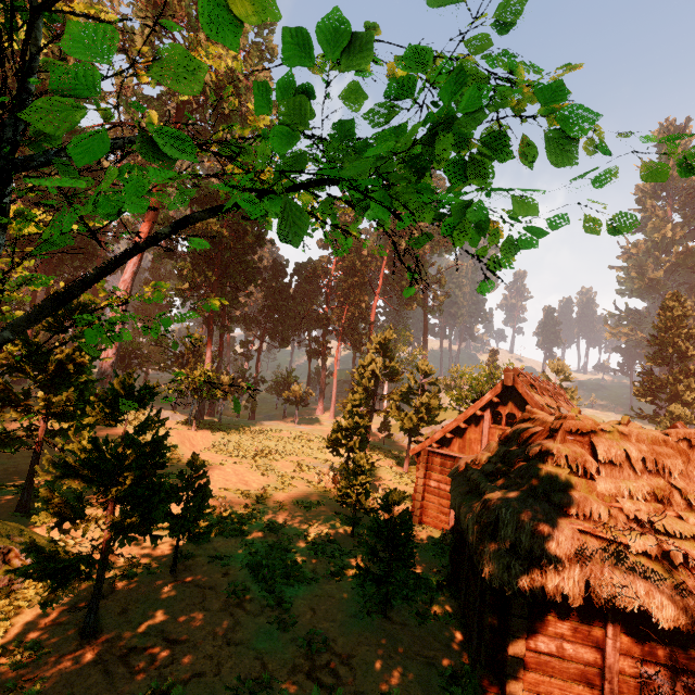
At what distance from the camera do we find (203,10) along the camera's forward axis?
1351mm

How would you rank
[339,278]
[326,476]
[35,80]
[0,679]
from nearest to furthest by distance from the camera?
[35,80], [0,679], [326,476], [339,278]

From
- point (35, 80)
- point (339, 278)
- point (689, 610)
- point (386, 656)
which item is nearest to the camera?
point (35, 80)

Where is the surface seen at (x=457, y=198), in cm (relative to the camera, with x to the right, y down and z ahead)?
(82, -111, 258)

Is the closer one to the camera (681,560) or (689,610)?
(689,610)

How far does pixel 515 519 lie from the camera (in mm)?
7043

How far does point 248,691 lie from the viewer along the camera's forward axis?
7527mm

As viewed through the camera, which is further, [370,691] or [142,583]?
[142,583]

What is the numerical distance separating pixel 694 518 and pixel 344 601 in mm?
9163

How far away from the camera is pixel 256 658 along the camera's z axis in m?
8.41

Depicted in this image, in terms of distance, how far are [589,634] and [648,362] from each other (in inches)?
2075

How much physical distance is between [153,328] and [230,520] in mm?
12094

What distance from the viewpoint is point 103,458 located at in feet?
27.2

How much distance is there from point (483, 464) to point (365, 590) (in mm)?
5710

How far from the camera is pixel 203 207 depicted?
39.0 meters

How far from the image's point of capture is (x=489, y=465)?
33.7ft

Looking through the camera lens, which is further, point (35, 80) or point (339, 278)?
point (339, 278)

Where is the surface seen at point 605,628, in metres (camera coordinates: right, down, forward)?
(4.94, 5.38, 6.66)

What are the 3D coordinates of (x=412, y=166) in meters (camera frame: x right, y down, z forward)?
(0.46, -1.29, 2.48)

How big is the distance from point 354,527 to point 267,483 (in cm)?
762

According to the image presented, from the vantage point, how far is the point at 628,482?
7461mm

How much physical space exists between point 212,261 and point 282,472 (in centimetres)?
2621

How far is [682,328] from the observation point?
44.4 meters
